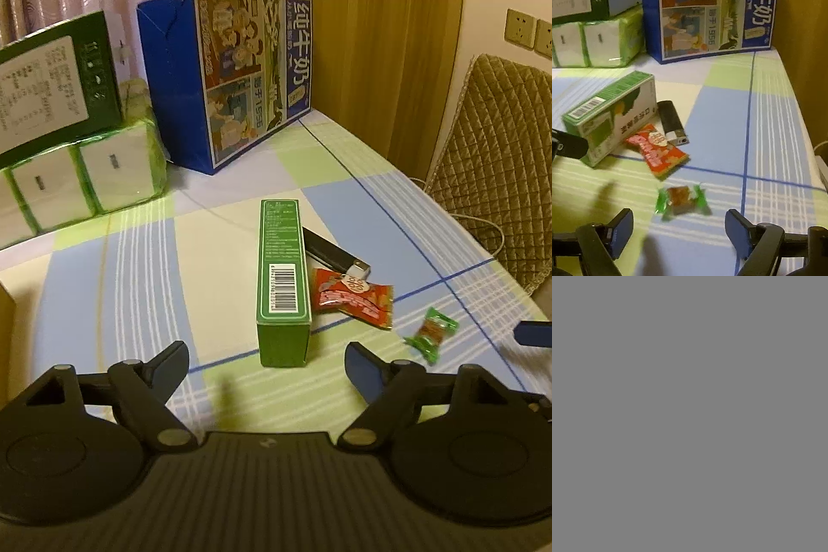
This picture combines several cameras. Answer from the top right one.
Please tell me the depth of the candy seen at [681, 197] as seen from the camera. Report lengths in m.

roughly 0.193 metres

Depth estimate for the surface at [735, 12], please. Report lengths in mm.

roughly 427 millimetres

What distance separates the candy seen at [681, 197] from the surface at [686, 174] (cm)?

roughly 4.0 centimetres

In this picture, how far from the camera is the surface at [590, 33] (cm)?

roughly 38.1 centimetres

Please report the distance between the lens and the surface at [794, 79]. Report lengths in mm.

roughly 609 millimetres

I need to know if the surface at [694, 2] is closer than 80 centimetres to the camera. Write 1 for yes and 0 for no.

1

